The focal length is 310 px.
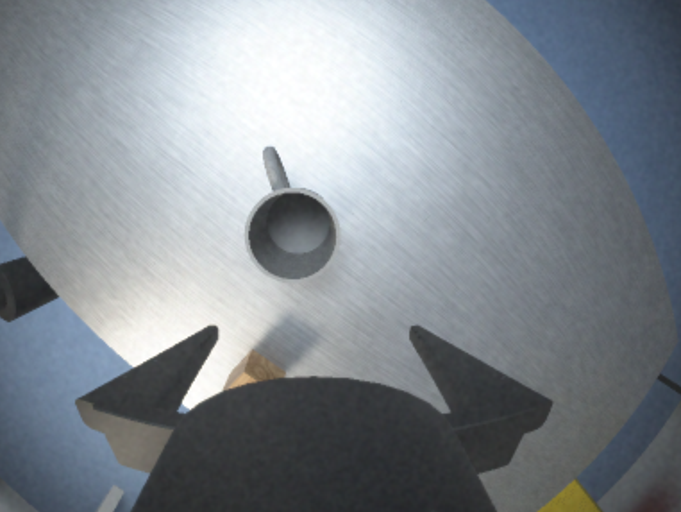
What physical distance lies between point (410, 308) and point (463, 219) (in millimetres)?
109

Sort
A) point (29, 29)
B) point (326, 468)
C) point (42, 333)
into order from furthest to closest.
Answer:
point (42, 333) → point (29, 29) → point (326, 468)

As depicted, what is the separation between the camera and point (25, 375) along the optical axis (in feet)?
3.185

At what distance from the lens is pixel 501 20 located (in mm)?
260

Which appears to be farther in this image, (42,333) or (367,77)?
(42,333)

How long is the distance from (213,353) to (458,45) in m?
0.435

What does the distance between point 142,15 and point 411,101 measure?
323 mm

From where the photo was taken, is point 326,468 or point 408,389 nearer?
point 326,468

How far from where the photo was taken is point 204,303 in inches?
11.87

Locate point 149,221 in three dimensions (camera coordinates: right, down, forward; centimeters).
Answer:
(-19.8, -3.3, 27.7)

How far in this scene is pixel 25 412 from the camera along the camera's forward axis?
102.8 centimetres

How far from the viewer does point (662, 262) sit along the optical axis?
3.825 ft

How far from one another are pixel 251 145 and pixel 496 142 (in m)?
0.257

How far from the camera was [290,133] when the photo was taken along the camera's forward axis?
0.272m

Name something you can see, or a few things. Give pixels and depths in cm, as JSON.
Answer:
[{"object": "mug", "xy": [290, 228], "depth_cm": 28.8}]

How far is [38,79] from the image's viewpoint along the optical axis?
8.49 inches

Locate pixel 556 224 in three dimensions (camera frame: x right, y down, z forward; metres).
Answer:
(0.270, -0.033, 0.320)

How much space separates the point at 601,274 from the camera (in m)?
0.346
